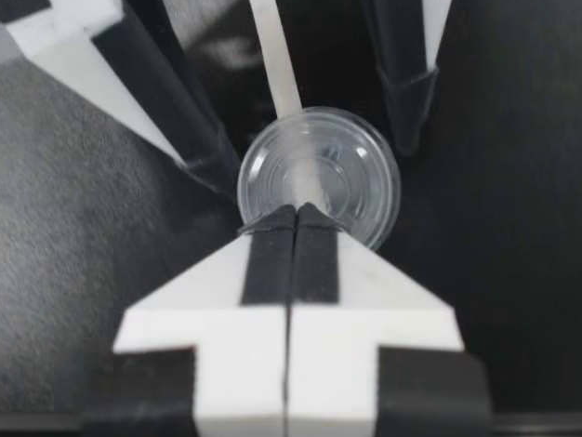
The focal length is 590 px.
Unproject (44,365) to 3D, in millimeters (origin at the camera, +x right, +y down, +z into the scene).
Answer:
(-88, 53, 209)

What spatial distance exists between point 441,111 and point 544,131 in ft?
0.11

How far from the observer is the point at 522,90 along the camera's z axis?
19.1 centimetres

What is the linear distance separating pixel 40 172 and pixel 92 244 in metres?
0.04

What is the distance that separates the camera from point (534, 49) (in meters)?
0.19

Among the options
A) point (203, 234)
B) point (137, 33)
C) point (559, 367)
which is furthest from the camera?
point (203, 234)

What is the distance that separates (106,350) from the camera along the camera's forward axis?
206 mm

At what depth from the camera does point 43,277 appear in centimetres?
21.5

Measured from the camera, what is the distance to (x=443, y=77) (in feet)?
0.65

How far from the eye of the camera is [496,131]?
190 mm

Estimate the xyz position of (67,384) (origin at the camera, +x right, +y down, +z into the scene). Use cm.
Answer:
(-7.8, 5.8, 20.6)

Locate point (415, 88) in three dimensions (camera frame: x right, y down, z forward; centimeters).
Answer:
(3.3, -3.4, 15.6)

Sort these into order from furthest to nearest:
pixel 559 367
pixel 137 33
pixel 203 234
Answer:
pixel 203 234
pixel 559 367
pixel 137 33

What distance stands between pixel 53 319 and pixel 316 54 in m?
0.13

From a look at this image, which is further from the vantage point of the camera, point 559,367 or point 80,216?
point 80,216

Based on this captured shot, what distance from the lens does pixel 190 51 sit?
0.22m

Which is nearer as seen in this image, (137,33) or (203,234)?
(137,33)

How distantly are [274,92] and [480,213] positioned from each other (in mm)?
81

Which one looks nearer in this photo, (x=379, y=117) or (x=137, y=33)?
(x=137, y=33)

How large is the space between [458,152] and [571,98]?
0.04m

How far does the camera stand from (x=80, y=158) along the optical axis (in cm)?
22.1

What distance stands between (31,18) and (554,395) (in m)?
0.17

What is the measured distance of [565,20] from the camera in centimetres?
19.2
